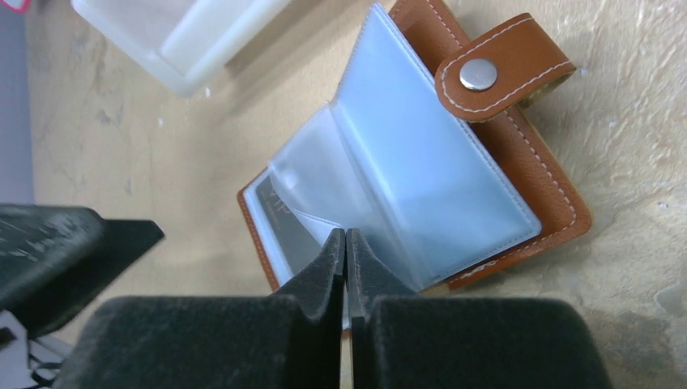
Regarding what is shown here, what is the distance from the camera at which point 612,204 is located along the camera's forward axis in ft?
0.369

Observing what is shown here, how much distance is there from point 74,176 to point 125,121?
157 millimetres

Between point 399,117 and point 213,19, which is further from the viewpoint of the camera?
point 213,19

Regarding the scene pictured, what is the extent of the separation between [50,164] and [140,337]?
0.600 meters

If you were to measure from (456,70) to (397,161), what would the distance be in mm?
46

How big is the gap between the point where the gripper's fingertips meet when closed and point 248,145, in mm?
107

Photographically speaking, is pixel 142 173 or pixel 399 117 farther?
pixel 142 173

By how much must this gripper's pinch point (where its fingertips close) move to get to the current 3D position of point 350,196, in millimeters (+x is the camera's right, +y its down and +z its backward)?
(2, -17, -9)

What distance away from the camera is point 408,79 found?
0.119 meters

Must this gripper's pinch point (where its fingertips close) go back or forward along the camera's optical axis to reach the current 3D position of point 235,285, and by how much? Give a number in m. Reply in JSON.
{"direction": "forward", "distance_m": 0.084}

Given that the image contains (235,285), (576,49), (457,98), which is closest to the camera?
(457,98)

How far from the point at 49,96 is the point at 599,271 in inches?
24.72

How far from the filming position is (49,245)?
0.402ft

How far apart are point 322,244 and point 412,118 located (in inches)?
2.96

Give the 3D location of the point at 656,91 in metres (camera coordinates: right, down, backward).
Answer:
(0.093, -0.033, -0.105)

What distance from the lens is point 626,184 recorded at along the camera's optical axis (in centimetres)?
11.0

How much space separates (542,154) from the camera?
0.103 m

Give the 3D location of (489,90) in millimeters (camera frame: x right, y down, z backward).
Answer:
(37, -29, -93)

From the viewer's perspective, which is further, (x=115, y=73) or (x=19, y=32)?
(x=19, y=32)

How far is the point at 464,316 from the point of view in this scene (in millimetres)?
33

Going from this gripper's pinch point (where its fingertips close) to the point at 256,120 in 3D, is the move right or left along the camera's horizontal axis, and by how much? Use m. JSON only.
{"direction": "left", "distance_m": 0.056}

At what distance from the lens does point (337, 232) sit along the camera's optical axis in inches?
5.42

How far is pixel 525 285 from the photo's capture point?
128mm

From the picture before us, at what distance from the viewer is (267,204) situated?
0.633 ft

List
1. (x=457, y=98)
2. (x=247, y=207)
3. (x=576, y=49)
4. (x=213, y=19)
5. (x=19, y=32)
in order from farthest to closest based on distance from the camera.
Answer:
(x=19, y=32)
(x=247, y=207)
(x=213, y=19)
(x=576, y=49)
(x=457, y=98)

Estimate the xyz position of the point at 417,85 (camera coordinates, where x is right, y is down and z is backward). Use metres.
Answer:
(0.022, -0.038, -0.117)

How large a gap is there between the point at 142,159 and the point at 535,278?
31.8cm
